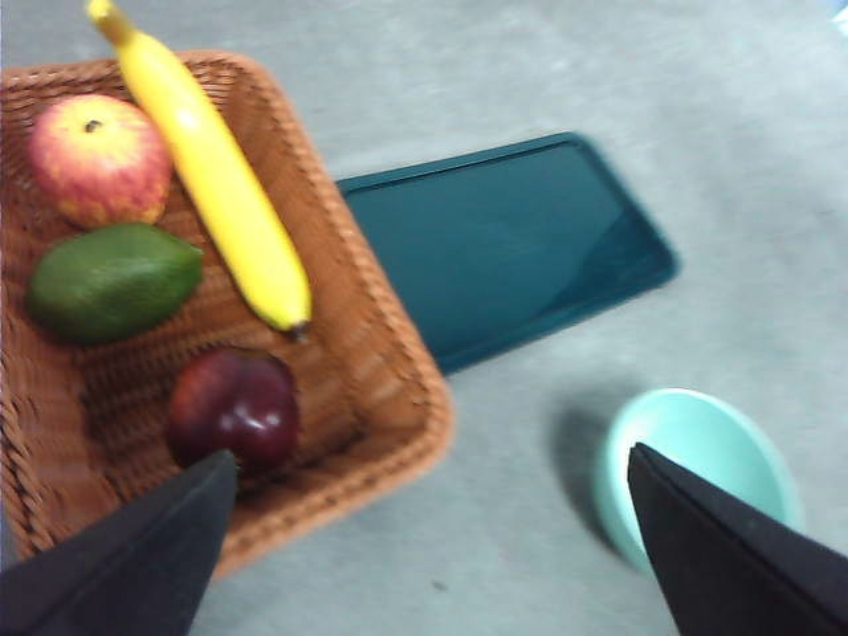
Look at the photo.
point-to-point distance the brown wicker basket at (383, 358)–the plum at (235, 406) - 8.5 centimeters.
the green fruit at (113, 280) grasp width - 5.6 centimeters.
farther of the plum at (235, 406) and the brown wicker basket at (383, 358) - The brown wicker basket.
